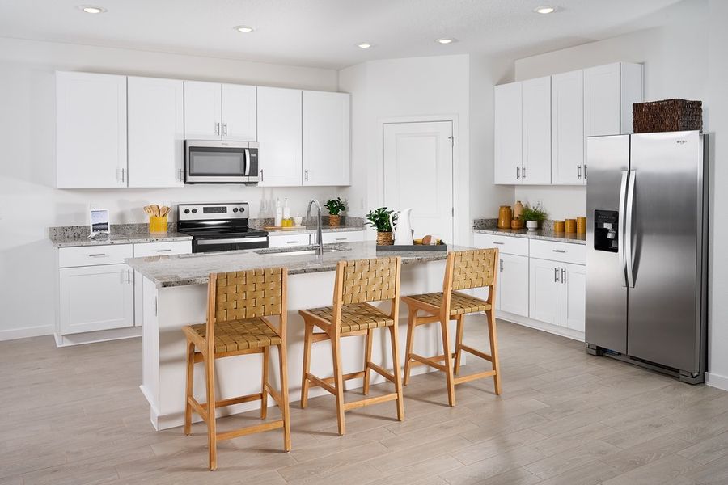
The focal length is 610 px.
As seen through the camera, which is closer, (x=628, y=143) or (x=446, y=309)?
(x=446, y=309)

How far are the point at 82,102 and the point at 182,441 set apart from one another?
340 centimetres

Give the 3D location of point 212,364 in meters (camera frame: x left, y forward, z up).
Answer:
(0.74, 2.99, -0.60)

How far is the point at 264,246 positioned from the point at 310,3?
2.48 m

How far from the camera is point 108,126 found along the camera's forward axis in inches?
214

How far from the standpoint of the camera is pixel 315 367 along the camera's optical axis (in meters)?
3.93

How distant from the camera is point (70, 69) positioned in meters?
5.54

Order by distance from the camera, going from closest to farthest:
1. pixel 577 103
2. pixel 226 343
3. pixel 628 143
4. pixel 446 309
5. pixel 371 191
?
pixel 226 343 → pixel 446 309 → pixel 628 143 → pixel 577 103 → pixel 371 191

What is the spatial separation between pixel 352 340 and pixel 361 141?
3036mm

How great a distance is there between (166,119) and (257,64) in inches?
49.2

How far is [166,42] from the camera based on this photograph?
546 centimetres

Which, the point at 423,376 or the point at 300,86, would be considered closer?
the point at 423,376

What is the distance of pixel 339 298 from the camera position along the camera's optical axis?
3.29 metres

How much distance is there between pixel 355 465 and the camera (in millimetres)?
3014

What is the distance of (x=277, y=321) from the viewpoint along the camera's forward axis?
377 cm

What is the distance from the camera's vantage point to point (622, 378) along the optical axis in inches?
169

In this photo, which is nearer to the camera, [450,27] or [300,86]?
[450,27]

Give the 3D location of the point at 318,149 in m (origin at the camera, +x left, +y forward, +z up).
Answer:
(0.49, 6.56, 0.99)

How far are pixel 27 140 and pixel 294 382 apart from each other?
350 centimetres

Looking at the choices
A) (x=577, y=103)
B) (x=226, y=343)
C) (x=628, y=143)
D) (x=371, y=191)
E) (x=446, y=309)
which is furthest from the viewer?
(x=371, y=191)

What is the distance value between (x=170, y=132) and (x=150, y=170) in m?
0.39

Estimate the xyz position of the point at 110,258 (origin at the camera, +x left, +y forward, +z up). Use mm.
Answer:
(2173, 5270, -135)

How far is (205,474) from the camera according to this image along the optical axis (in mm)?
2930
